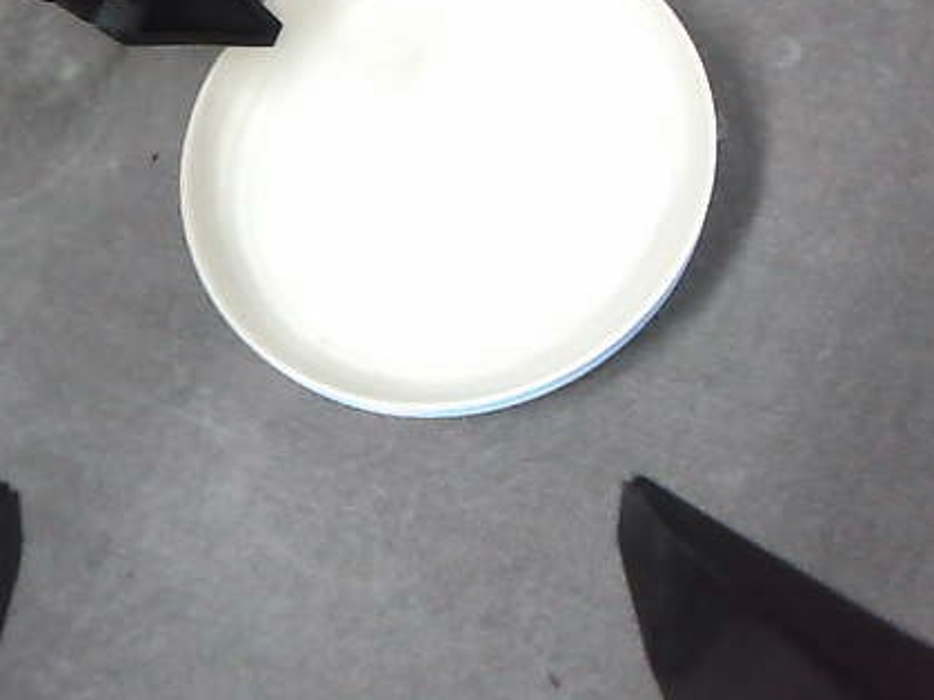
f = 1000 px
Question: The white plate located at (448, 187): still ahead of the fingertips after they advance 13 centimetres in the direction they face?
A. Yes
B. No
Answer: A

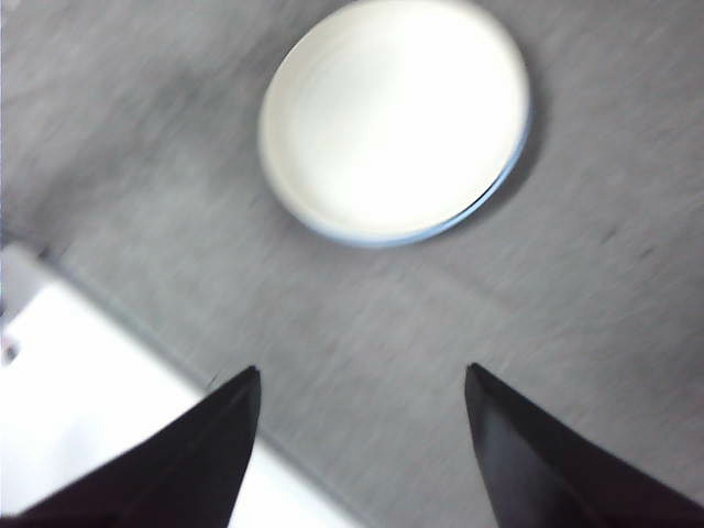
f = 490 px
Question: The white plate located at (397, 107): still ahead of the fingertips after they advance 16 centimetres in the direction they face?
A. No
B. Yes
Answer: B

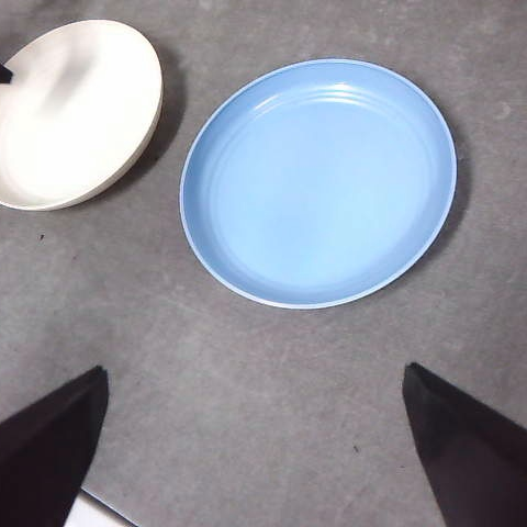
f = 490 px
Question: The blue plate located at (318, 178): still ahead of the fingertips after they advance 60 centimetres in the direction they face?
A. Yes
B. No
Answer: B

